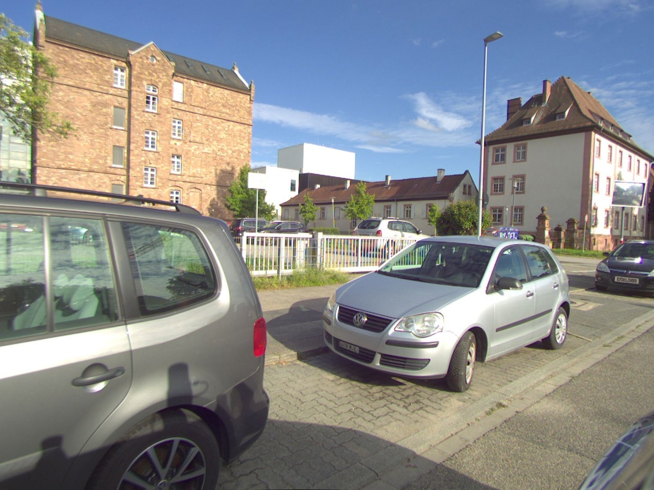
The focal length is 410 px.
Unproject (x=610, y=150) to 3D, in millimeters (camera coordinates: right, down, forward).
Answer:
(28868, -9302, 43192)

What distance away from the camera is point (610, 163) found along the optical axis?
4328 cm

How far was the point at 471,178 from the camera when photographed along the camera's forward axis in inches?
2090

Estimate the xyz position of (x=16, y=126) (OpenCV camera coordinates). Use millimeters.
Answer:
(-5508, -2024, 6860)

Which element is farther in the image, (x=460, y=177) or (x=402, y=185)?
(x=402, y=185)

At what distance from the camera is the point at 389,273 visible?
4854 mm

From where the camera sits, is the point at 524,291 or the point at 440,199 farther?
the point at 440,199

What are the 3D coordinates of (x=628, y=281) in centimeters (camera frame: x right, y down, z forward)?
(806, 92, 1138)

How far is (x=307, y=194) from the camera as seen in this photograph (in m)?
64.8

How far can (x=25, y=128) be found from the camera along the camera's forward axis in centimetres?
721

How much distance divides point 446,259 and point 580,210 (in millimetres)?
41895

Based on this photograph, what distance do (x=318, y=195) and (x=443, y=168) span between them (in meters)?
24.6

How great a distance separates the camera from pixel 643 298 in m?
10.7

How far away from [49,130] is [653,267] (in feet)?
47.0

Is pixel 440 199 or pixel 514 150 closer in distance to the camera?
pixel 514 150

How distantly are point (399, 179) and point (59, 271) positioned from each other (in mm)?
61341

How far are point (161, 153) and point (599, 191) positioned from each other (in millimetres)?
44452

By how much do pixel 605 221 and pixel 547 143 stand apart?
9.62 meters

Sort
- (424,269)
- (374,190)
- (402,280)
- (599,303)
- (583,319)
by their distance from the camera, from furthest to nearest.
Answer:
(374,190), (599,303), (583,319), (424,269), (402,280)

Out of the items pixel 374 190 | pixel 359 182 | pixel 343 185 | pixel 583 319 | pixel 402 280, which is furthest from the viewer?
pixel 343 185

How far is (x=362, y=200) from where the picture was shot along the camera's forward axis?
55.2 metres

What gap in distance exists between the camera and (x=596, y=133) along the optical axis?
40047 mm

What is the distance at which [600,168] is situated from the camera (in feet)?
135
